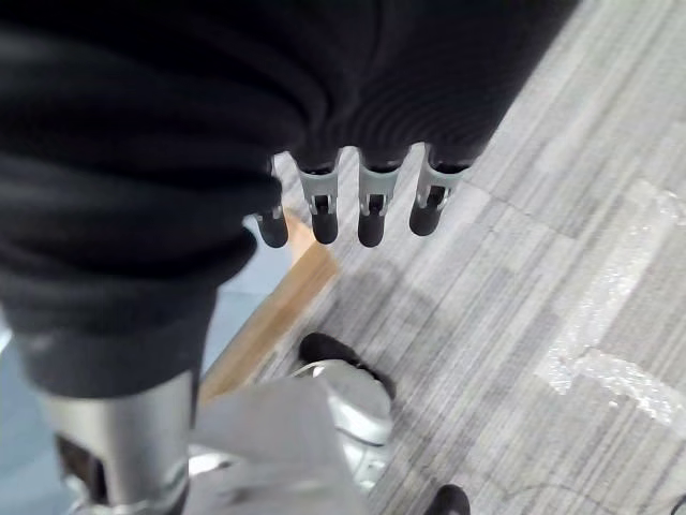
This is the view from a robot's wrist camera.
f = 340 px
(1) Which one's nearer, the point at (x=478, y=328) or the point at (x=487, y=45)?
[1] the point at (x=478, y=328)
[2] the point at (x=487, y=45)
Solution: 2
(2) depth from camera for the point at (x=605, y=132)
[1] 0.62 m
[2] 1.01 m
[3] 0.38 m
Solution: 1
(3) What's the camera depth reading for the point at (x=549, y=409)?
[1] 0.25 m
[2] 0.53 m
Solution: 2
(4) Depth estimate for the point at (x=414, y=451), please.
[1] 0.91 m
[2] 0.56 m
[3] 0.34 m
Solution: 2
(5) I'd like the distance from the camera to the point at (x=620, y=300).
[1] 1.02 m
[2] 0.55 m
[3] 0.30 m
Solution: 2
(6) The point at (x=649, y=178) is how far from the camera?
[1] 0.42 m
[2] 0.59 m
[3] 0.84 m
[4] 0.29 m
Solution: 2
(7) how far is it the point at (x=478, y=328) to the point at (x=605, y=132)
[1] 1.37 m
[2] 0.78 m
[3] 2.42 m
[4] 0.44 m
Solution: 4
